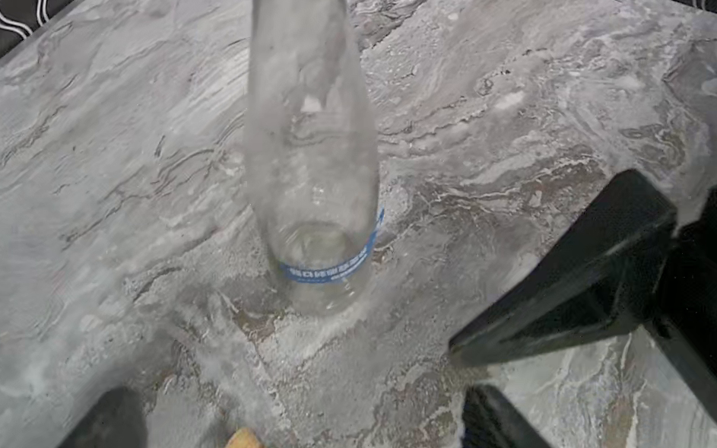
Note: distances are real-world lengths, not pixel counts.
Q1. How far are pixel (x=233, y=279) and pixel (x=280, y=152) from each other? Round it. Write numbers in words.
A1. Nineteen centimetres

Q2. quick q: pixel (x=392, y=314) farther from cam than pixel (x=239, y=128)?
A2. No

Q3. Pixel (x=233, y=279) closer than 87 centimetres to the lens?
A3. Yes

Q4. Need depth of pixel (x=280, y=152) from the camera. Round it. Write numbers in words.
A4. Twenty-three centimetres

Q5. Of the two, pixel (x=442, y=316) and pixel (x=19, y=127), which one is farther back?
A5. Pixel (x=19, y=127)

